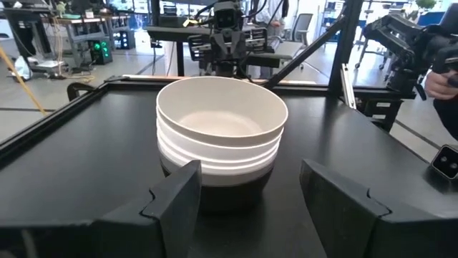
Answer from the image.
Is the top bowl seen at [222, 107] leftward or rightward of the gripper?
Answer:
left
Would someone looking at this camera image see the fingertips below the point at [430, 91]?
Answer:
yes
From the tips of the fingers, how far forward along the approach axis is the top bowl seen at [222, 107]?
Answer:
25.4 cm
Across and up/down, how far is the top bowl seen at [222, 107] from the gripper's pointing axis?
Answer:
left: 2.3 cm; down: 3.4 cm
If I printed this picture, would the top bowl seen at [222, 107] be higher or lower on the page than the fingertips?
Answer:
higher
